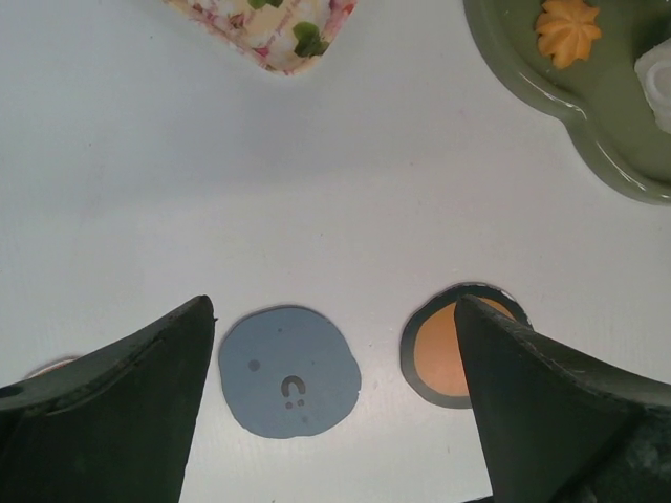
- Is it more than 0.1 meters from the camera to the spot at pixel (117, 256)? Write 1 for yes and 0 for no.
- 1
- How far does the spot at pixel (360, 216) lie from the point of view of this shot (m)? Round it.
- That's 0.28 meters.
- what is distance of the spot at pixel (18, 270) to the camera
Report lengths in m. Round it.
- It's about 0.25 meters away.
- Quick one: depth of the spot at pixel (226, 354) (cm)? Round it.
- The spot at pixel (226, 354) sits about 27 centimeters away.
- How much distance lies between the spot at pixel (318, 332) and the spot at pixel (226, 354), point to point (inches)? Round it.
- Approximately 2 inches.
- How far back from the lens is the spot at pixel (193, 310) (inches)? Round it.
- That's 5 inches.
